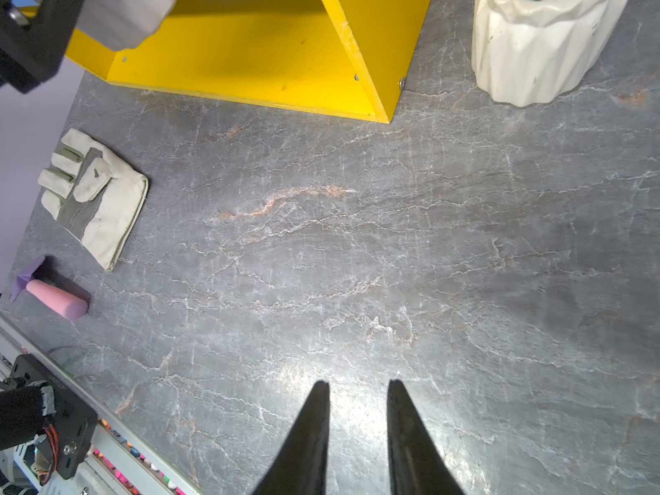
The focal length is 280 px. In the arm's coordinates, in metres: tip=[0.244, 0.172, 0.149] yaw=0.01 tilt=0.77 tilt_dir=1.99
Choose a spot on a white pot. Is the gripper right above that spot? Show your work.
White pot: pixel (538, 42)
Going straight down, the gripper lands at: (417, 348)
Offset right in the picture ~ 0.090 m
Offset up in the picture ~ 0.179 m
Picture right, in the arm's axes = (cos(yaw), sin(yaw)) = (cos(0.01), sin(0.01)) = (1.000, 0.010)
Picture up, in the arm's axes = (-sin(yaw), cos(yaw)) = (-0.010, 1.000)
Move = offset right * picture right + offset up * picture up = 0.090 * (1.000, 0.010) + 0.179 * (-0.010, 1.000) = (0.088, 0.180) m
New position = tip + move = (0.244, 0.172) + (0.088, 0.180) = (0.332, 0.352) m
Length of the move = sqrt(0.088**2 + 0.180**2) = 0.200 m
Lined up (within 0.02 m)? 0.200 >= 0.02, so no
